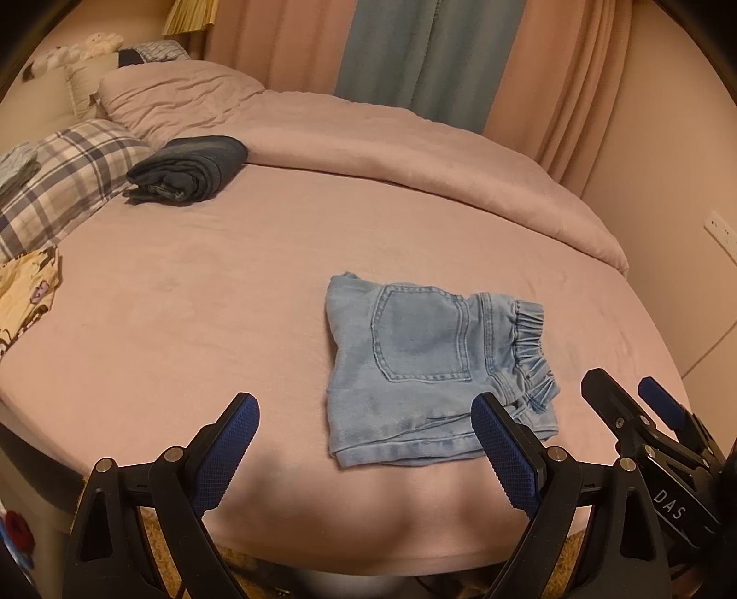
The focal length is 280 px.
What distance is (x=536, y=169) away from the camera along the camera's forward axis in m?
0.977

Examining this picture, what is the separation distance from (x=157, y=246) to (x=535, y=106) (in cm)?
159.3

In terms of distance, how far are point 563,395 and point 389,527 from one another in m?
0.268

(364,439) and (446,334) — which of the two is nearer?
(364,439)

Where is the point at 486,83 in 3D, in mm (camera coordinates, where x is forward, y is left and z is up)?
(924, -549, 1073)

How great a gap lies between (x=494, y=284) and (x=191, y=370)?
42.6cm

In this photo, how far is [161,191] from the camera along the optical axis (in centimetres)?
38.7

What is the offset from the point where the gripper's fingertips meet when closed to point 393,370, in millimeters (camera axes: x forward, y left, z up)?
(110, -21, -14)

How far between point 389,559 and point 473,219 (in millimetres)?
609

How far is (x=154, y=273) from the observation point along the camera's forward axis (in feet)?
0.975

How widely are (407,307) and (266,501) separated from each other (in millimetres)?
201

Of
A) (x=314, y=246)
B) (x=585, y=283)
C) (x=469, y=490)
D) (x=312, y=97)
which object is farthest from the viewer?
(x=312, y=97)

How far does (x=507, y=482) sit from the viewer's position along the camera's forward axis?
77 millimetres

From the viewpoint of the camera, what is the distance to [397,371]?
24.1 cm

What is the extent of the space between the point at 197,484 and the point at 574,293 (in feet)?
2.053

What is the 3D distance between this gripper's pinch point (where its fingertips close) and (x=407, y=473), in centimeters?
12.5

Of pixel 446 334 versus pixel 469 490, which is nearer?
pixel 469 490

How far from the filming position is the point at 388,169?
1.929 ft

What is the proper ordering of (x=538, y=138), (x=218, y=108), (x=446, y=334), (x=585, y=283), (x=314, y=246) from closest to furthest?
(x=446, y=334), (x=314, y=246), (x=585, y=283), (x=218, y=108), (x=538, y=138)

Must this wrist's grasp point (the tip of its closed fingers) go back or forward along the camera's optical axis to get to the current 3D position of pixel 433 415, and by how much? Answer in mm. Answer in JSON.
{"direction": "forward", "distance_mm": 84}

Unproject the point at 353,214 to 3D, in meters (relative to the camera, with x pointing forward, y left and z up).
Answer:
(0.483, 0.026, 0.175)

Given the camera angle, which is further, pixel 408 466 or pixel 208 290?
pixel 208 290

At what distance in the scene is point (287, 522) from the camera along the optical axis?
159 millimetres

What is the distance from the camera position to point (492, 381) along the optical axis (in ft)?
0.829

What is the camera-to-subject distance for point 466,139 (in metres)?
0.917

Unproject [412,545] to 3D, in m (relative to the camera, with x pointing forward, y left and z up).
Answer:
(0.162, -0.033, -0.176)

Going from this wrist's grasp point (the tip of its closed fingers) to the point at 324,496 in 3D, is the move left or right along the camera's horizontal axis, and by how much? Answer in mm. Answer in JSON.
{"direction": "left", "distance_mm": 33}
